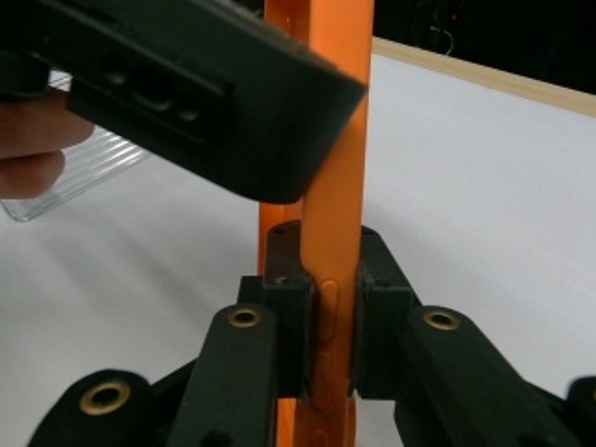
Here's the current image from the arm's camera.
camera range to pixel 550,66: 124 cm.
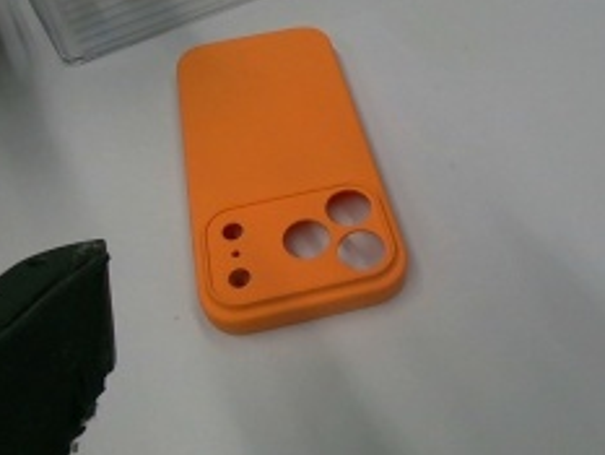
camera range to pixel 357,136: 23 cm.
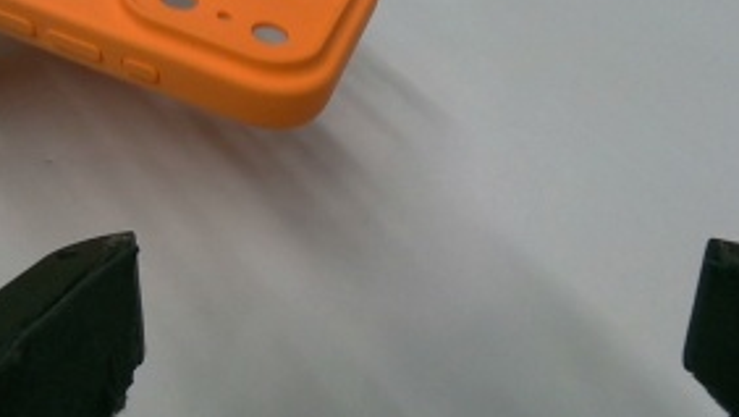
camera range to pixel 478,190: 19 cm.
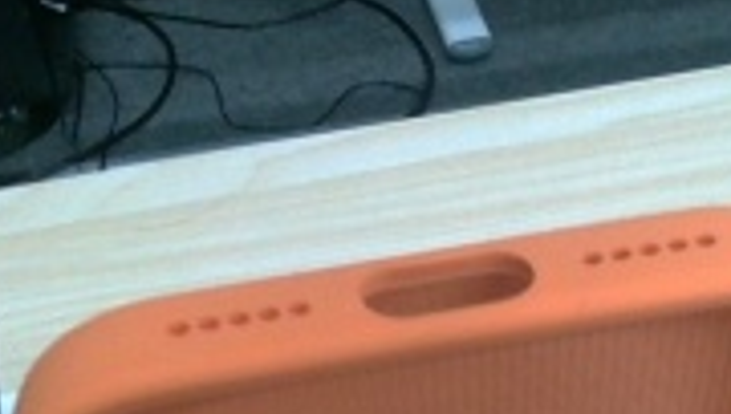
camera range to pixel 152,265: 29 cm.
